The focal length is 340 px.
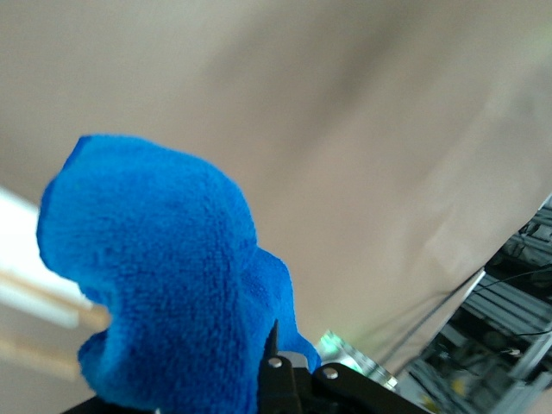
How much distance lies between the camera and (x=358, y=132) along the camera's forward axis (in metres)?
0.529

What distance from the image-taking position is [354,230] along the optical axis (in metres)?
0.586

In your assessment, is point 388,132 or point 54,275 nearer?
point 54,275

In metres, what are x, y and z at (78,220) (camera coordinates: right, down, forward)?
(-0.067, 0.003, 0.112)

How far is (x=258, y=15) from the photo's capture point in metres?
0.422

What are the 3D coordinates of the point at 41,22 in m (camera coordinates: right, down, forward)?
(-0.247, -0.196, 0.346)

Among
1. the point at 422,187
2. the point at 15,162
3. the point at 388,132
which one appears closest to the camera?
the point at 15,162

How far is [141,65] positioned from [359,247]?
44.1cm

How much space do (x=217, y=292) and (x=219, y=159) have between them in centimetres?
36.8

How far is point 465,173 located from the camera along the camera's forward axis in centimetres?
64.7

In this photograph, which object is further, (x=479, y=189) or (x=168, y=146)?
(x=479, y=189)

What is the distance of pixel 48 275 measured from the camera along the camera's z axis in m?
0.337

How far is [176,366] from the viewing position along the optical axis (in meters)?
0.102

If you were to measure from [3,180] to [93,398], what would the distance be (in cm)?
38.3

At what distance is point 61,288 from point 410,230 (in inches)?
22.07

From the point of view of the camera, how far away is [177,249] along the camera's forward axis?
11.3 cm

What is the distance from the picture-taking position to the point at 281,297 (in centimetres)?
16.8

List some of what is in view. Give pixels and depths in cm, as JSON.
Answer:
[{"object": "rack", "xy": [35, 289], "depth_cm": 32.3}, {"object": "towel", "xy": [165, 276], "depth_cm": 11.1}]
